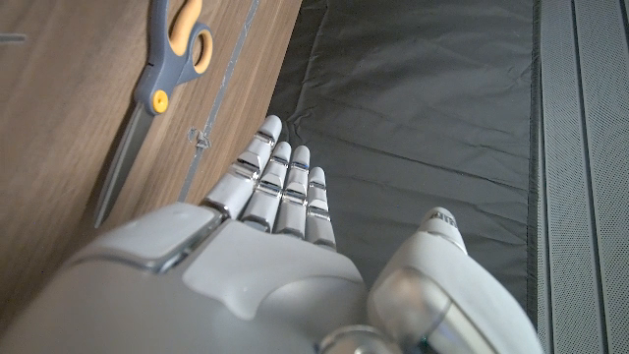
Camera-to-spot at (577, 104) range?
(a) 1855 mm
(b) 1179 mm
(b)
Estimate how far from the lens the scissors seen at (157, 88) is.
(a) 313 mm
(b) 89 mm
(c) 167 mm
(c)
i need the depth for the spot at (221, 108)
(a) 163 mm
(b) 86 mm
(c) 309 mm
(c)
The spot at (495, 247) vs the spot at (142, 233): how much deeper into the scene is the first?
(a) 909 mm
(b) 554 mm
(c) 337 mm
(b)
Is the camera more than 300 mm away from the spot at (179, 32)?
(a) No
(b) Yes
(a)
